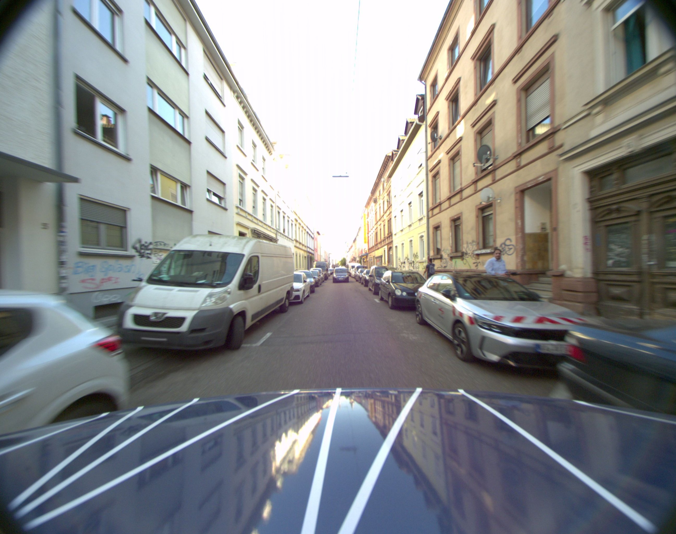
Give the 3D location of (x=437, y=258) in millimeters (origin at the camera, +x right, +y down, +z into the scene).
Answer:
(6067, -701, 14654)

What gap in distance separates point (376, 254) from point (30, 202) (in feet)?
123

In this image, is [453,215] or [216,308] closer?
[216,308]

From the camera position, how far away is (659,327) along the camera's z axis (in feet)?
15.4

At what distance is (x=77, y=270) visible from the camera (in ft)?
17.1

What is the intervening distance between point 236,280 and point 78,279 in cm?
367

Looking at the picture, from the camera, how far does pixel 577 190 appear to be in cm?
602

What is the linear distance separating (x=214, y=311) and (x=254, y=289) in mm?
1237

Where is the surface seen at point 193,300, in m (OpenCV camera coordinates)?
(-2.66, 0.57, 4.33)

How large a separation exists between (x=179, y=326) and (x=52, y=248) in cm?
344

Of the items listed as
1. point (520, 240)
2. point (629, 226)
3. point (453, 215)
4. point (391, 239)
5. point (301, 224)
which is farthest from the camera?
point (301, 224)

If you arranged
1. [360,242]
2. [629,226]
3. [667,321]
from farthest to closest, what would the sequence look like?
[360,242] > [629,226] > [667,321]

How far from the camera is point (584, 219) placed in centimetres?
588

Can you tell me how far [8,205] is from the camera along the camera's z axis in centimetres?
416

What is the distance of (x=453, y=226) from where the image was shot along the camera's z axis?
1291 cm

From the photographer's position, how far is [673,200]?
4485 mm

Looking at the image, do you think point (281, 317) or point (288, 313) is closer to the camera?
point (281, 317)

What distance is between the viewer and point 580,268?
6014 millimetres

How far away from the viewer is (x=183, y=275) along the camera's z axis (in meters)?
5.77

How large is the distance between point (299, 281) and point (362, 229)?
51931mm

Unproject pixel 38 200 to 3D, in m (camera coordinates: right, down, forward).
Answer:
(-5.76, -1.33, 4.54)

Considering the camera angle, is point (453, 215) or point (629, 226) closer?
point (629, 226)

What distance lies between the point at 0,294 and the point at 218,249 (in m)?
3.59
